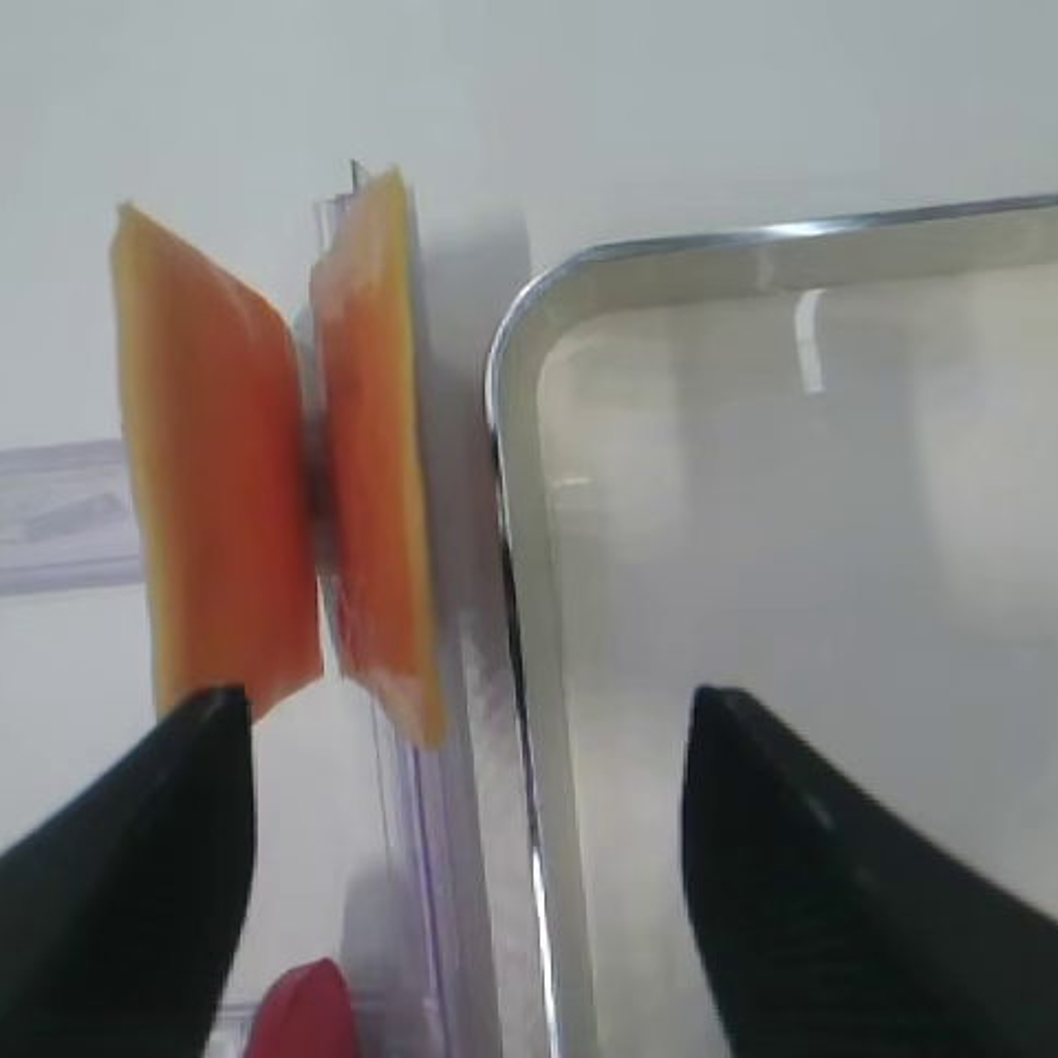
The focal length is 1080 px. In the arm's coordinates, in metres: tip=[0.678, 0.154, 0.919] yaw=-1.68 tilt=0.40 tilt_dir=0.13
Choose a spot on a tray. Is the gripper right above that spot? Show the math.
Tray: pixel (523, 664)
Going straight down, the gripper lands at: (515, 611)
Offset right in the picture ≈ 0.001 m
Offset up in the picture ≈ -0.013 m
Picture right, in the arm's axes = (cos(yaw), sin(yaw)) = (cos(-1.68), sin(-1.68)) = (-0.109, -0.994)
Picture up, in the arm's axes = (-sin(yaw), cos(yaw)) = (0.994, -0.109)
Move = offset right × picture right + offset up × picture up = 0.001 × (-0.109, -0.994) + (-0.013) × (0.994, -0.109) = (-0.013, 0.000) m
New position = tip + move = (0.678, 0.154) + (-0.013, 0.000) = (0.665, 0.154) m
Distance to move = √((-0.013)² + 0.000²) = 0.013 m
Lined up (within 0.02 m)? 0.013 < 0.02, so yes
